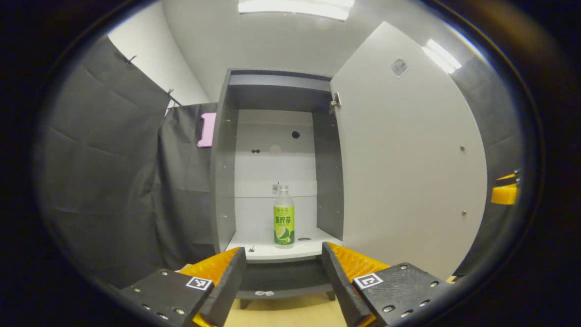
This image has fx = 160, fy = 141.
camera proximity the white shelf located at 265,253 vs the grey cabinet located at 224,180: The white shelf
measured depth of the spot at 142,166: 71.9 cm
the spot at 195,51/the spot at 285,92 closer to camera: The spot at 285,92
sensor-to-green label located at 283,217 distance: 45.0 cm
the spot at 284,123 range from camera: 76.5 cm
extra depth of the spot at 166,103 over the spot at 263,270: 50.9 cm
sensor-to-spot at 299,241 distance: 50.0 cm
